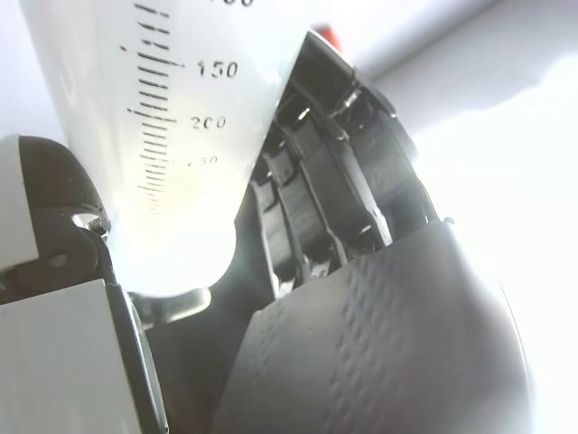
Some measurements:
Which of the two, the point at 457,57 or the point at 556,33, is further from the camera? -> That would be the point at 457,57.
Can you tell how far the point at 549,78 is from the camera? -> Approximately 11 inches.
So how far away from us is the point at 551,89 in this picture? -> Looks like 11 inches.
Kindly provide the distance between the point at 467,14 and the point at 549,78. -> Approximately 4 inches.
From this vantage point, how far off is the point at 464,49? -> I'd estimate 13 inches.
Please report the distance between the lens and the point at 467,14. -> The camera is 13 inches from the point at 467,14.
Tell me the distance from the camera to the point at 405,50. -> 14 inches, roughly.
